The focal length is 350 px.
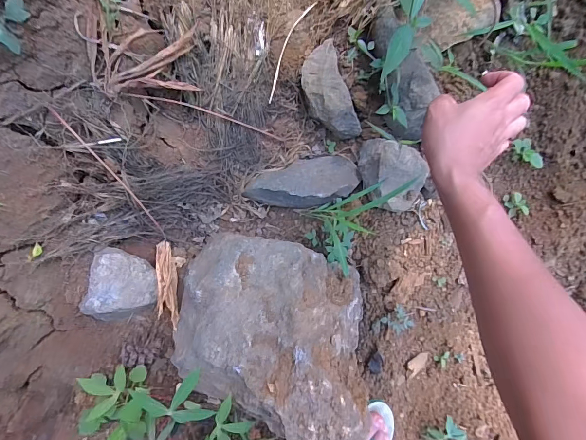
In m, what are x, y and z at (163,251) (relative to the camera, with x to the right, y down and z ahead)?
(-0.196, 0.047, 0.528)

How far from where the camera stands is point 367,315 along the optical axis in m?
0.576

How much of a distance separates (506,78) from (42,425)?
0.751 m

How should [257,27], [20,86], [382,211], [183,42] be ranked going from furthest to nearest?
1. [382,211]
2. [257,27]
3. [183,42]
4. [20,86]

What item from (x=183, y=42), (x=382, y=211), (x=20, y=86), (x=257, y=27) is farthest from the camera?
(x=382, y=211)

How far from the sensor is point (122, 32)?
427mm

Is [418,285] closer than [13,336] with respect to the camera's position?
No

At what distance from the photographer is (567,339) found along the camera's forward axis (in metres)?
0.245

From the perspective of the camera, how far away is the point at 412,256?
0.602 metres

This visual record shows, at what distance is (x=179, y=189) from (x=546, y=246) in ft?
2.069

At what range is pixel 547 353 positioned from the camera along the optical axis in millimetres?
249

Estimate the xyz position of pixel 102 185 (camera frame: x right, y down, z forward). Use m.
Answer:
(-0.247, -0.045, 0.453)

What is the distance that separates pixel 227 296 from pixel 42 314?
26.5 centimetres

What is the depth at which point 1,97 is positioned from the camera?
369 millimetres

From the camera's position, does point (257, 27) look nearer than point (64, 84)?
No

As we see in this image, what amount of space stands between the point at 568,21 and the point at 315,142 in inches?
17.92

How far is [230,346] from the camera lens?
426 millimetres

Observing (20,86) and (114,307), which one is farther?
(114,307)

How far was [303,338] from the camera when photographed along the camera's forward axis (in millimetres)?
410

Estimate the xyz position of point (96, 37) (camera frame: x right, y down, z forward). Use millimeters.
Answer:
(-230, -213, 408)

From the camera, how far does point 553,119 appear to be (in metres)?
0.579

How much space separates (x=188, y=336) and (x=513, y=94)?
48.1 centimetres

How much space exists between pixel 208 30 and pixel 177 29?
4.9 centimetres
